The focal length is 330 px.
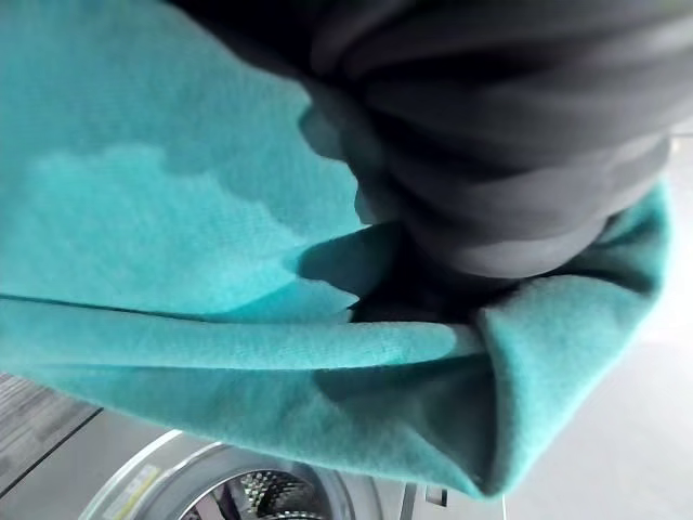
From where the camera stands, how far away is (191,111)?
78 millimetres

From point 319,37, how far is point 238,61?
1.01 inches

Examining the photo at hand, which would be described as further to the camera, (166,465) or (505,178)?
(166,465)

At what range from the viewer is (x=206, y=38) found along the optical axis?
0.077 metres

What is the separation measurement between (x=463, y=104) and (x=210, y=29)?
6.2 centimetres

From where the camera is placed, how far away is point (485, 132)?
7.0cm

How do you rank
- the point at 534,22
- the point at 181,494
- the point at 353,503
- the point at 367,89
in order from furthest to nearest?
the point at 181,494 → the point at 353,503 → the point at 367,89 → the point at 534,22

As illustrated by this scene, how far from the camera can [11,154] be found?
0.082 meters

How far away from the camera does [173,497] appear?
497 mm

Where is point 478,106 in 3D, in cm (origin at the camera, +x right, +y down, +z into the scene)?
(2.4, -3.1, 6.2)

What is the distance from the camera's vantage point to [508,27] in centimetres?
4.7

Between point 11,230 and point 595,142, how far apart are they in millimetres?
136

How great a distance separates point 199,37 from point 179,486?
0.626 metres

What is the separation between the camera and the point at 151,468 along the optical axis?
0.506 meters

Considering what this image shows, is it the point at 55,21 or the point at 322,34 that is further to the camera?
the point at 55,21

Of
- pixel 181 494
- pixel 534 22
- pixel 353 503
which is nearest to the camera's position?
pixel 534 22

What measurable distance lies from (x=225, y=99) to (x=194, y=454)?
61.7 cm

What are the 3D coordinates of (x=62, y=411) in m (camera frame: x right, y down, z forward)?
(-0.543, 0.260, 0.605)

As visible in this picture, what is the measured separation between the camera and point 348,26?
0.054 meters

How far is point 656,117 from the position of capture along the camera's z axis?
0.063m

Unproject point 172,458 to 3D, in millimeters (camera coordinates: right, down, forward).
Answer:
(-290, 299, 523)

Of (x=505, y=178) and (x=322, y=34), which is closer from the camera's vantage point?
(x=322, y=34)
